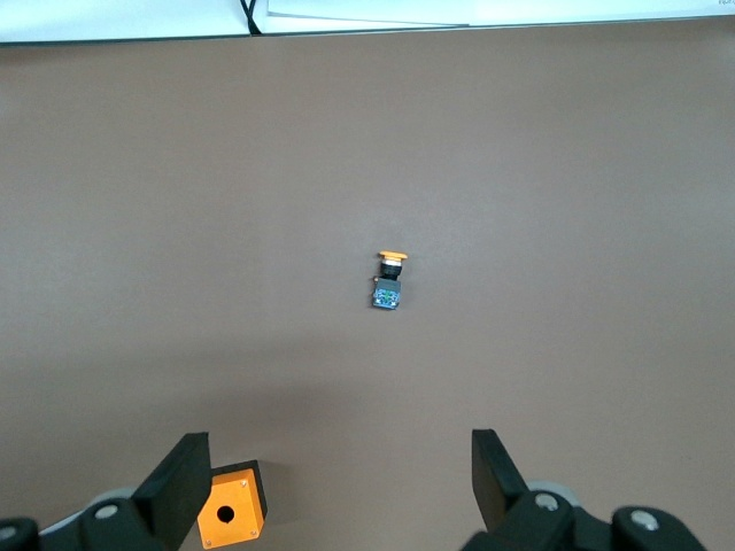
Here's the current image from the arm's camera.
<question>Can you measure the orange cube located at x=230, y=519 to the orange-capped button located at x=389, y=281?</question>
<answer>36.6 centimetres</answer>
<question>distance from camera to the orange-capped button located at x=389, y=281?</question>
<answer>60.3 centimetres</answer>
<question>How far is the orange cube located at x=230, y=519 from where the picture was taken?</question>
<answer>55.8 centimetres</answer>
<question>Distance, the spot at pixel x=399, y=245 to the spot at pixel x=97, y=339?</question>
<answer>44.0 centimetres</answer>
